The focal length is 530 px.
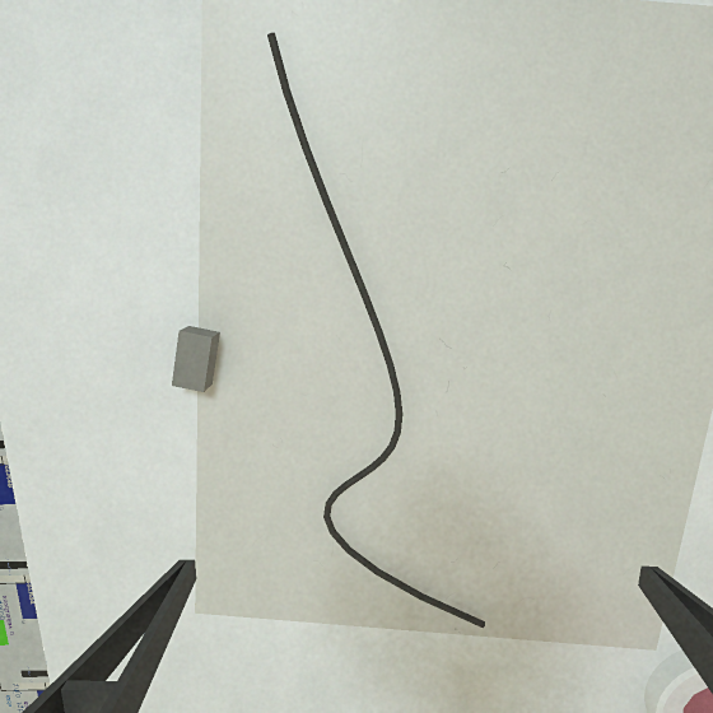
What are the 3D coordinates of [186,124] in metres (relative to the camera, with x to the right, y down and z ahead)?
(-0.110, -0.150, 0.340)

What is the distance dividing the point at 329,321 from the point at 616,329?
19.8 centimetres

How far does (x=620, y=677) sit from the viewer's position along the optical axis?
0.423 meters

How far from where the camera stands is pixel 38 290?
14.36 inches

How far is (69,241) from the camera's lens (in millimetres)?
357

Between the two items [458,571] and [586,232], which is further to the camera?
[458,571]

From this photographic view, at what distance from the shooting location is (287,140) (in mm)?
340

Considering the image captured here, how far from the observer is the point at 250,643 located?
423 mm

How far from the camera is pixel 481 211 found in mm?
347

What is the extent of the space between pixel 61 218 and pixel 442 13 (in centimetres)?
27.9

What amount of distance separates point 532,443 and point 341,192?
222 millimetres

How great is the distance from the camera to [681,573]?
1.318 ft

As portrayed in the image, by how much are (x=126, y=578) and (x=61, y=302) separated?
8.59 inches

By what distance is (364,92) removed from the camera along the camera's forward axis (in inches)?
13.12

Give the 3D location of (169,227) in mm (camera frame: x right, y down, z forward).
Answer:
(-125, -87, 354)

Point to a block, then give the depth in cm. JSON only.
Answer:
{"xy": [195, 358], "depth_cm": 35.2}

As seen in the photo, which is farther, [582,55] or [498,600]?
[498,600]

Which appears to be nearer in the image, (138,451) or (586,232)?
(586,232)
